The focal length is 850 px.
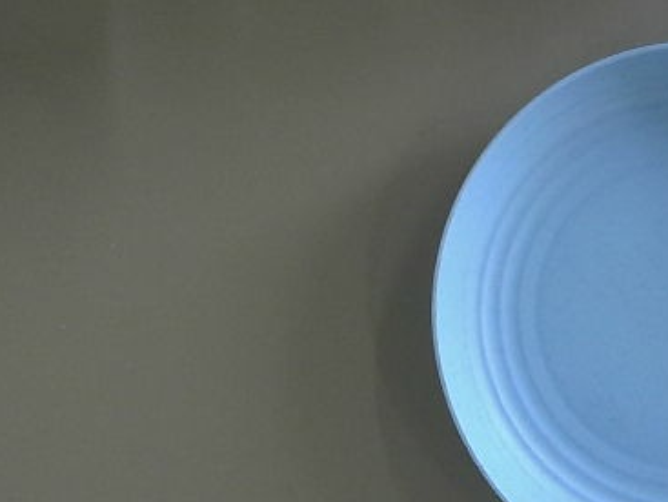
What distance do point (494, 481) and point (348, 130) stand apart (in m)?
0.158

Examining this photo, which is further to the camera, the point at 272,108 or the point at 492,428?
the point at 272,108

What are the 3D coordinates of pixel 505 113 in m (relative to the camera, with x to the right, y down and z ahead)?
(0.075, -0.060, 0.365)

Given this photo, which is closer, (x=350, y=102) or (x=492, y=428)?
(x=492, y=428)

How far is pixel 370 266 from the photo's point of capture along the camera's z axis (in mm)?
362

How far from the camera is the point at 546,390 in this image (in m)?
0.347

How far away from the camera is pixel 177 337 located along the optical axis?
1.195 feet

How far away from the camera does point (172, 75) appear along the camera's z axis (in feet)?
1.231

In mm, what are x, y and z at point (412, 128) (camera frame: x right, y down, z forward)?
(34, -54, 367)

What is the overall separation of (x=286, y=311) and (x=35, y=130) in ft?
0.435

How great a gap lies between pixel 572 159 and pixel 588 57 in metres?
0.050

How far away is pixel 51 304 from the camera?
1.210ft

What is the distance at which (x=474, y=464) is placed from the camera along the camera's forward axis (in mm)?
352

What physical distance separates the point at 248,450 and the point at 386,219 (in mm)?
112

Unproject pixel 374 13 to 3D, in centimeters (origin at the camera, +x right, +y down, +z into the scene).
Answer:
(1.8, -10.5, 37.2)

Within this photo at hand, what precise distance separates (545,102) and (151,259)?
0.176m

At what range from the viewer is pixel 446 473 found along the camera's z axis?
35.2cm

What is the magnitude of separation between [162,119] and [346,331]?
121 mm

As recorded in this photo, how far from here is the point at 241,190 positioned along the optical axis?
14.51 inches

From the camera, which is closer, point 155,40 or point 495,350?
point 495,350

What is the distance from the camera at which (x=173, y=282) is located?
0.366 m
